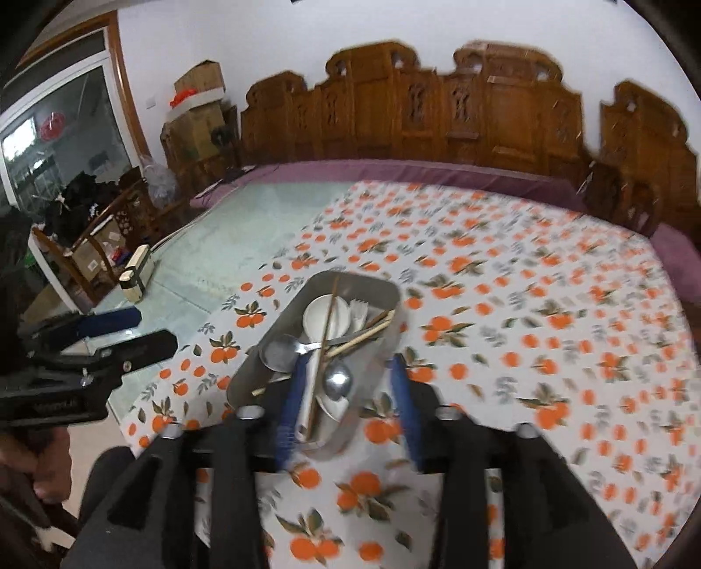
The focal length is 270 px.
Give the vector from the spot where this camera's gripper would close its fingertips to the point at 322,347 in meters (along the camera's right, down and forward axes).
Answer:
(-0.030, 0.021, 0.164)

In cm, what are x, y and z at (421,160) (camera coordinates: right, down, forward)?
(35.2, -65.5, 116.5)

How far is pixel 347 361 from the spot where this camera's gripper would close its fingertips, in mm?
180

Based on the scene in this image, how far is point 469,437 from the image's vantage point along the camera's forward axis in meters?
0.067

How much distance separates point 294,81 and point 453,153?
106.5 cm

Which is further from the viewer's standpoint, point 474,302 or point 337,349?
point 474,302

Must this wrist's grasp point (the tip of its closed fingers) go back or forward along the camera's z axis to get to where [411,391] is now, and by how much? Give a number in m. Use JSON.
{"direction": "back", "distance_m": 0.030}

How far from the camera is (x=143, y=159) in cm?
139.8

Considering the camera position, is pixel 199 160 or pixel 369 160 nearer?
pixel 369 160

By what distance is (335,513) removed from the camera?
183mm

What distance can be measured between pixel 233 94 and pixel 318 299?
2128 millimetres

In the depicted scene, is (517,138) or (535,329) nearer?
(535,329)

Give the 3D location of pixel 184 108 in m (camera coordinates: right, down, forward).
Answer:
(-1.154, -1.316, 1.287)

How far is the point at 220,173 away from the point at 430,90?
1.459 meters

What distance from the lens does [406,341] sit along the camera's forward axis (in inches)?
12.35

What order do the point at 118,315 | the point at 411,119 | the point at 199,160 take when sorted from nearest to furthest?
the point at 118,315, the point at 411,119, the point at 199,160

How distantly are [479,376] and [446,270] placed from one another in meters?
0.183

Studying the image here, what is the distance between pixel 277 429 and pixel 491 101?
4.465 feet

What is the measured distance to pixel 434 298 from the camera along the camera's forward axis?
355mm

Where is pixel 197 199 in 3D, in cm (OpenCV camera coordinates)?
(-92.1, -58.5, 138.2)

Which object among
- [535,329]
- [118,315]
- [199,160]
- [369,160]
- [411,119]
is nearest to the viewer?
[118,315]

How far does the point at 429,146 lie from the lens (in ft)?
3.640

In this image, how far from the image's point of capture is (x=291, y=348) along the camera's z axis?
0.297 meters

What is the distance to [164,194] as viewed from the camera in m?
1.439

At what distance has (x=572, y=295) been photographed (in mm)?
304

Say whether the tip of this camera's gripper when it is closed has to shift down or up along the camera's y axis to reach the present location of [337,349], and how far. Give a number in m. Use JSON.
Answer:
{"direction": "down", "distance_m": 0.024}

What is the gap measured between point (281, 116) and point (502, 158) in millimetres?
1326
